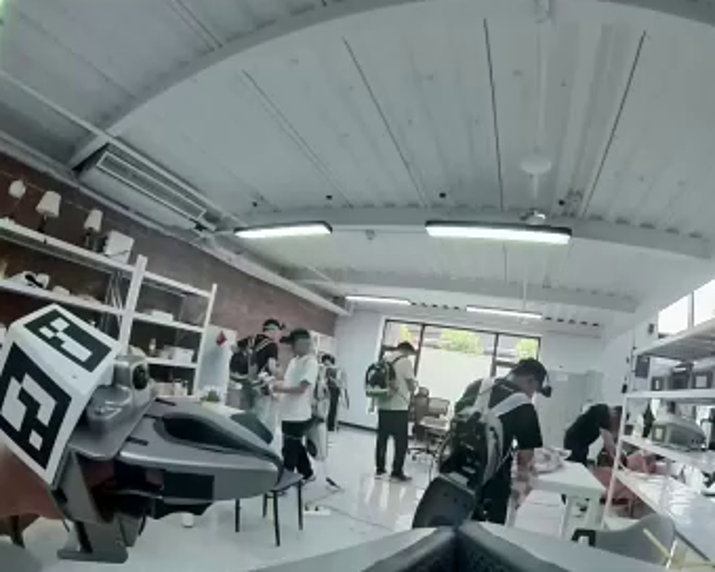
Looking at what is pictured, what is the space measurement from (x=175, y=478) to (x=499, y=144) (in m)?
2.420

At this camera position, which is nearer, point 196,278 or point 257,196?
point 257,196

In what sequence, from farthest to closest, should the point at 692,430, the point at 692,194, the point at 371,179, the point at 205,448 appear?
1. the point at 371,179
2. the point at 692,194
3. the point at 692,430
4. the point at 205,448

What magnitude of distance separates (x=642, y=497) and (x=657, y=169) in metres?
2.452

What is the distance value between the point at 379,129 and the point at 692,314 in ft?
23.515

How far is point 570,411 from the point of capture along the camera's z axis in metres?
4.219

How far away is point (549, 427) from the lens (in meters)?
4.272

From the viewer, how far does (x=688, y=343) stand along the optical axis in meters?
1.504

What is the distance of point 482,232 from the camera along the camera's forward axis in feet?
8.145

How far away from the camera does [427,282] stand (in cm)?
475.3

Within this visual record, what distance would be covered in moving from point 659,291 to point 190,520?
528.3 centimetres

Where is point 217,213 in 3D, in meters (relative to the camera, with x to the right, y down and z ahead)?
(-1.751, -0.929, 4.177)

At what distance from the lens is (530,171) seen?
177.7cm

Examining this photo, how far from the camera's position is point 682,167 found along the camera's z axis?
141.5 cm

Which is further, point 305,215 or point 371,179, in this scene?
point 305,215

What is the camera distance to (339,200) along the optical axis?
3422 mm

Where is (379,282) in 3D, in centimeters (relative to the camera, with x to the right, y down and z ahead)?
(33.5, -5.3, 507.6)

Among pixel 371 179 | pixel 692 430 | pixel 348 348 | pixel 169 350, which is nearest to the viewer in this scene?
pixel 692 430

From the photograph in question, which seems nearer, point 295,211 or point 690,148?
point 690,148

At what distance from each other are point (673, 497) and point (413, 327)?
431.4cm

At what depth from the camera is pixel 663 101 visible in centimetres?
116.1

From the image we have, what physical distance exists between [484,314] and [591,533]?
13.219 ft

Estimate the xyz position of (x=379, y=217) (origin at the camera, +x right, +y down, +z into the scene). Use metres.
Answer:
(0.203, -0.679, 3.268)
